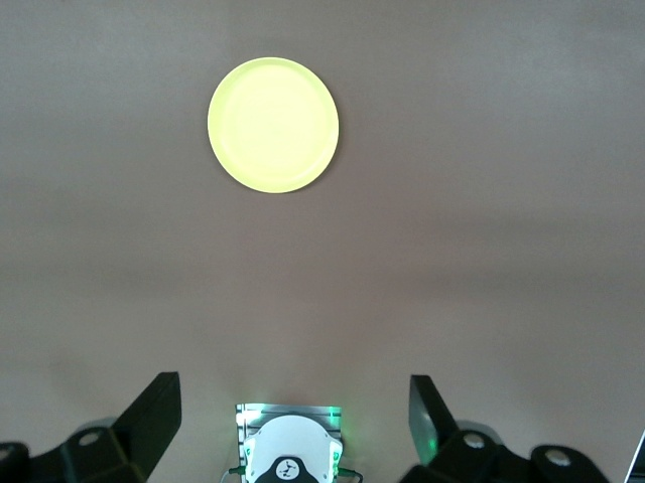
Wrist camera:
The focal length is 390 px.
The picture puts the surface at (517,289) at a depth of 641 mm.
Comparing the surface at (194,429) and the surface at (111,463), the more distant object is the surface at (194,429).
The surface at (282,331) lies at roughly 673 mm from the camera.
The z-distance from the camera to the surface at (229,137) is 567 mm.
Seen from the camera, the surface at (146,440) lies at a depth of 121 mm.
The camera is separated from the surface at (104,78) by 547 mm.
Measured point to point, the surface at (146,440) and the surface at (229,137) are 502 mm apart.
